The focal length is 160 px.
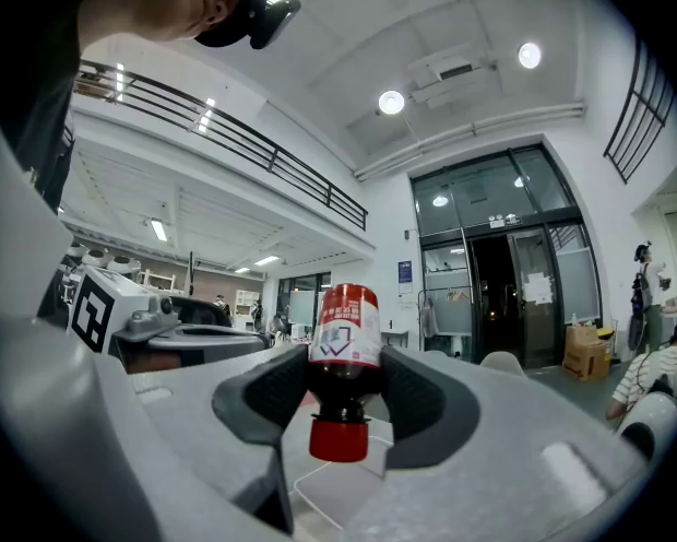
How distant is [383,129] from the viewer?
369.0 cm

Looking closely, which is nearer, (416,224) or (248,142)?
(248,142)

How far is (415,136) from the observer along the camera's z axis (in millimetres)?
3199

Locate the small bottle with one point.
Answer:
(345, 329)

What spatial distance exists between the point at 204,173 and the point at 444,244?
14.003 ft

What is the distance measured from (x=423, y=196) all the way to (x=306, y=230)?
10.379ft

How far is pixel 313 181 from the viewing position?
9.782ft

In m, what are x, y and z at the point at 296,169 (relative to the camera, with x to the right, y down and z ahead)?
(-0.758, -1.793, 2.621)

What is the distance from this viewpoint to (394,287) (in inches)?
138.22

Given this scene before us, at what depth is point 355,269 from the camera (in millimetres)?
4291

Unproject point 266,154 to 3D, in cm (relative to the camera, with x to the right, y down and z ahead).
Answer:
(-121.9, -194.7, 231.4)

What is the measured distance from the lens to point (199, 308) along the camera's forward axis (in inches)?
19.32

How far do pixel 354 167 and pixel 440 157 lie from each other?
2335 millimetres

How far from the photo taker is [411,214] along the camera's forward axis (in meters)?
3.559

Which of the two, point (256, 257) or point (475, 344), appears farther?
point (256, 257)

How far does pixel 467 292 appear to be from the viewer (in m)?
2.700

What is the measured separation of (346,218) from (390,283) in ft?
5.960

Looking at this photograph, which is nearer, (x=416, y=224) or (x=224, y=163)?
(x=224, y=163)
